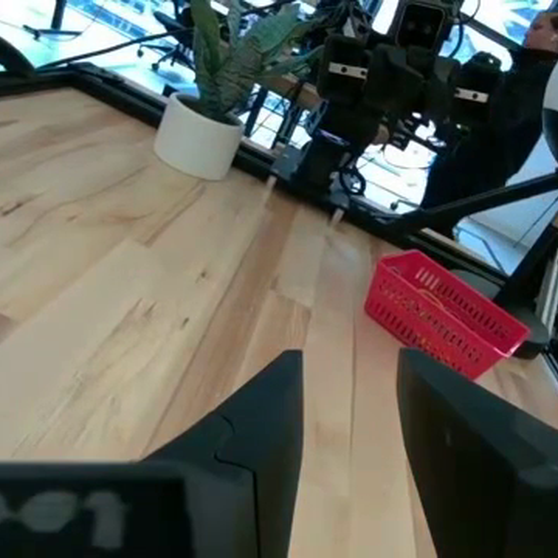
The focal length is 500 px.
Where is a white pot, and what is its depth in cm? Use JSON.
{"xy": [199, 141], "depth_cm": 60.5}
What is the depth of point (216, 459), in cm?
6.1
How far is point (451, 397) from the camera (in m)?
0.081
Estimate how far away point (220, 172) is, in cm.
64.4
